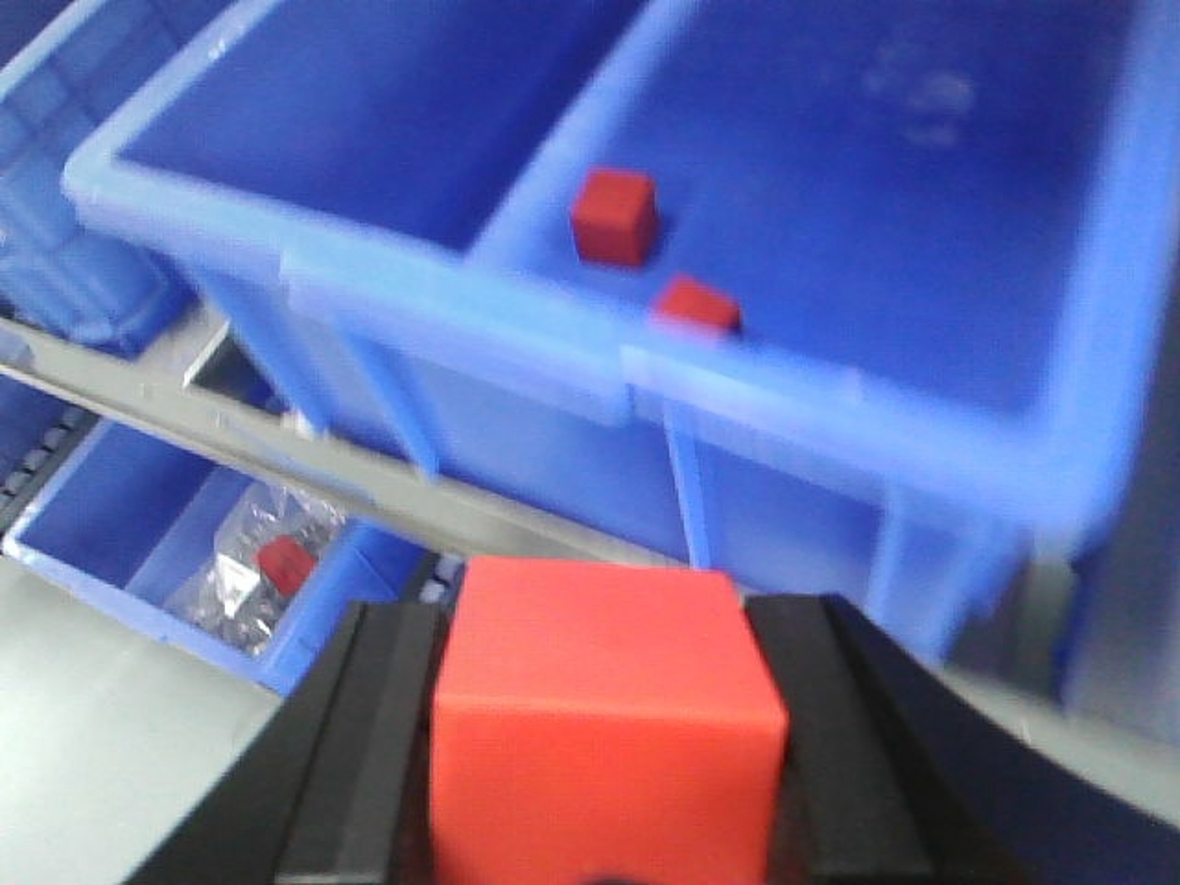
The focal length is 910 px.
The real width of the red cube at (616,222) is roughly 4.7 cm.
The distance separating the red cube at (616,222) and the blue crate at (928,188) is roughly 17.1 cm.
